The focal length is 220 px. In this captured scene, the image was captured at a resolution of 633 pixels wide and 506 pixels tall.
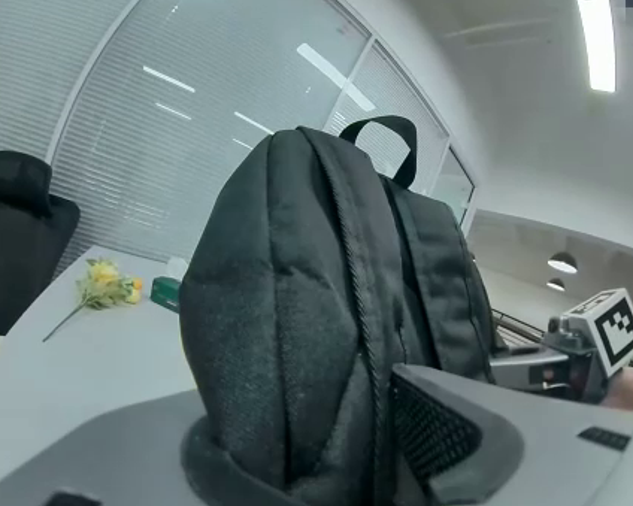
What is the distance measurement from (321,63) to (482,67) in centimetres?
198.6

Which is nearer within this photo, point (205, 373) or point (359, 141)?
point (205, 373)

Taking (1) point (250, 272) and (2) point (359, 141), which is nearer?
(1) point (250, 272)

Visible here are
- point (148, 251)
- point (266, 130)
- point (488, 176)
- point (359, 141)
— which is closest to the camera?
point (148, 251)

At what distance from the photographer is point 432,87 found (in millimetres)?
1428

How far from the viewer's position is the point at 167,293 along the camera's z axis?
0.59 metres

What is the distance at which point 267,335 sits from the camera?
7.4cm

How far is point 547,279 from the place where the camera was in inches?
152.85

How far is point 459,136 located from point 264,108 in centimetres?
186.2

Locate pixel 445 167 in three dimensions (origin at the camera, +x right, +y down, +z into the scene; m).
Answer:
(1.249, -0.856, 1.920)

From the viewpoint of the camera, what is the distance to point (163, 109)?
740 mm

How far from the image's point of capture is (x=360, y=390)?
0.08 meters

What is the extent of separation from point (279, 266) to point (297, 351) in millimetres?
32

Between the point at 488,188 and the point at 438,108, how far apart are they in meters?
1.41

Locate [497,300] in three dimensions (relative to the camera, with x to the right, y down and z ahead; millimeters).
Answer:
(4928, 1314, 4916)

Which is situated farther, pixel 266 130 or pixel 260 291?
pixel 266 130

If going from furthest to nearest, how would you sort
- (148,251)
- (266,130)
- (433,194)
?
1. (433,194)
2. (266,130)
3. (148,251)

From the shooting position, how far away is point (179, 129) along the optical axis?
2.623 feet

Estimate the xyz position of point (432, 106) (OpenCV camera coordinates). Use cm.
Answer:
(87.4, -116.9, 145.0)

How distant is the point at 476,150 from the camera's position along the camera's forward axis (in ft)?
6.59

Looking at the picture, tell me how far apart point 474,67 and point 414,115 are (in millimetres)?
1254

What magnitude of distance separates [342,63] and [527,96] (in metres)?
2.25

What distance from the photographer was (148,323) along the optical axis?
492mm
